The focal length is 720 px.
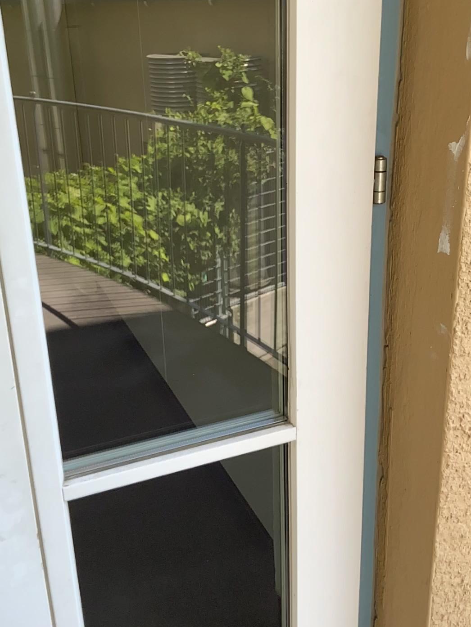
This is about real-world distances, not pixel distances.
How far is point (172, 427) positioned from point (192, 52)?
5.00 ft

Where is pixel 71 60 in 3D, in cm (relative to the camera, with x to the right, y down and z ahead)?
(-88, -136, 375)

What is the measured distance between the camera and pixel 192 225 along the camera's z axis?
227cm

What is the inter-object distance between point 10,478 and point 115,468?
156 millimetres

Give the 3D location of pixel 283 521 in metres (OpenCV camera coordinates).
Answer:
(0.08, 0.37, 1.30)

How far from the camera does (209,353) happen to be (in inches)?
93.2

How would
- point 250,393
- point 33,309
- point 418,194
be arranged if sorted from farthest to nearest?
point 250,393
point 418,194
point 33,309

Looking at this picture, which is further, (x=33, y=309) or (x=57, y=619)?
(x=57, y=619)

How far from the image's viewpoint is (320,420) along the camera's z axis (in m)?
1.16

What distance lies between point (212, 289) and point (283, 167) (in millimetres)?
1258

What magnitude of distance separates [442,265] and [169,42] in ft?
5.20

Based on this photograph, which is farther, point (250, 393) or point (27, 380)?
point (250, 393)

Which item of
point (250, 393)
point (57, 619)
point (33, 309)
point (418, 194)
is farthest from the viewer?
point (250, 393)

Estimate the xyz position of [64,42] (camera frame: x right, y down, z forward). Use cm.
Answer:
(-91, -144, 373)

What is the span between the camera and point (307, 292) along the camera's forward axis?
3.49 ft

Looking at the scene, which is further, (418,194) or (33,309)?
(418,194)

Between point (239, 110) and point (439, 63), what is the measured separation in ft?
2.99

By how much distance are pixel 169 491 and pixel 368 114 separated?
5.70 ft

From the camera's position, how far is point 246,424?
1.15 meters

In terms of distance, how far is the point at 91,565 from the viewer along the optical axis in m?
2.18

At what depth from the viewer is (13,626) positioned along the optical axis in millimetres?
1080

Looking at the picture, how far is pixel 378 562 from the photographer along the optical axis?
1321 mm

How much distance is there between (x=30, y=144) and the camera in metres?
3.74
